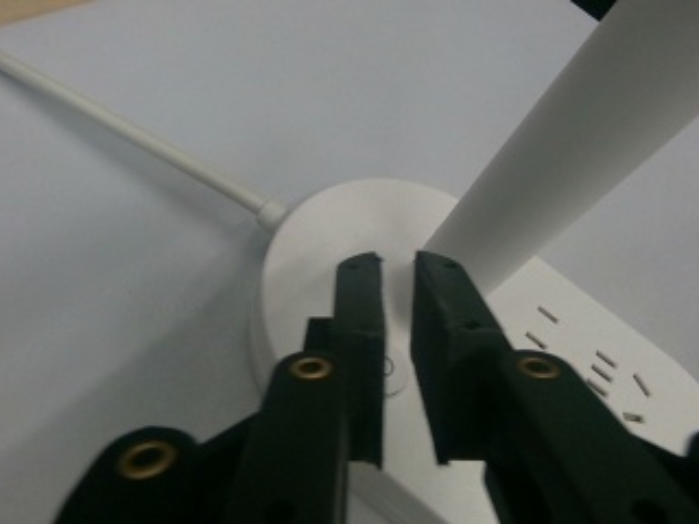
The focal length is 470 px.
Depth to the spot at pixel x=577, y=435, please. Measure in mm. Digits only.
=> 56
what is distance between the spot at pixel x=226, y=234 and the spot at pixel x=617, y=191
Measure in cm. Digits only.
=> 22.1
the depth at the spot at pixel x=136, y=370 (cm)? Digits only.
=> 14.2
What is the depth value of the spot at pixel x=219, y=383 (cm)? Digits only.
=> 14.7
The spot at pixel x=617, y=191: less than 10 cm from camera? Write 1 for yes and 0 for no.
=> 0
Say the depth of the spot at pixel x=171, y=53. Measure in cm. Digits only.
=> 21.9
